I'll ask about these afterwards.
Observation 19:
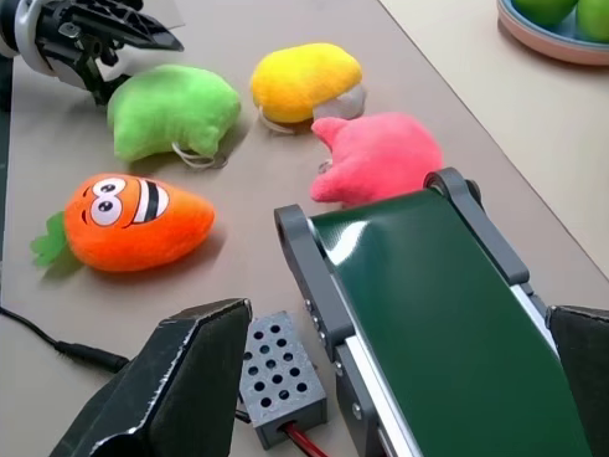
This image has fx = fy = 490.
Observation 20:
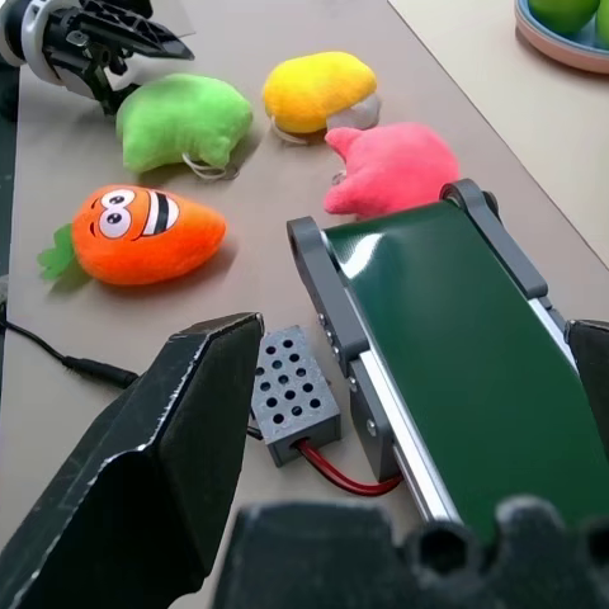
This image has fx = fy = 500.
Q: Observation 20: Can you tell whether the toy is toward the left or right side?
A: left
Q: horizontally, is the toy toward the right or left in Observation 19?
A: left
